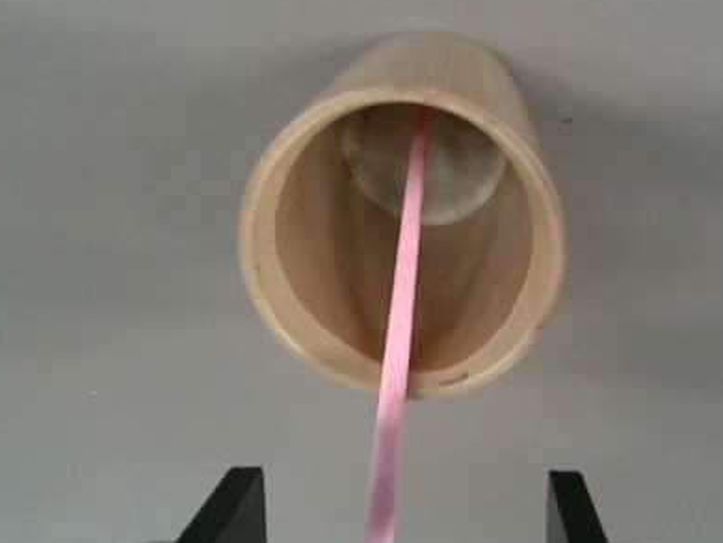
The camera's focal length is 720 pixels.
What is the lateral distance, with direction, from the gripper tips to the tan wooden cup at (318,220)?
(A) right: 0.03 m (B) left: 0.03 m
B
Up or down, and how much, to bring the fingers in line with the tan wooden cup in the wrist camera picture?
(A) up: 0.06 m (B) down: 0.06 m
A
